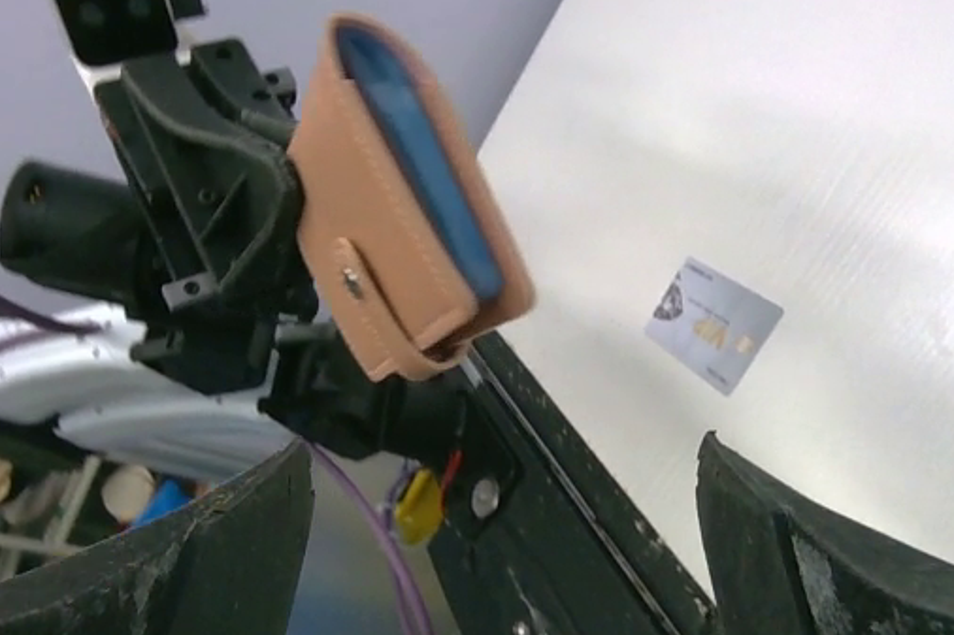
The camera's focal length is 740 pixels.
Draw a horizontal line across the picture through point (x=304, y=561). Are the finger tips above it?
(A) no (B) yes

(B)

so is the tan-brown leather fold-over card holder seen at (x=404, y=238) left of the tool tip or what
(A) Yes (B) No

(A)

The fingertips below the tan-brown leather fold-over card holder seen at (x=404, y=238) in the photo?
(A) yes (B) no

(A)

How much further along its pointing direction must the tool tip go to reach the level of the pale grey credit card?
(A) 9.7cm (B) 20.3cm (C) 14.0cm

(B)

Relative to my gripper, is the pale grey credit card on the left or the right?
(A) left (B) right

(B)

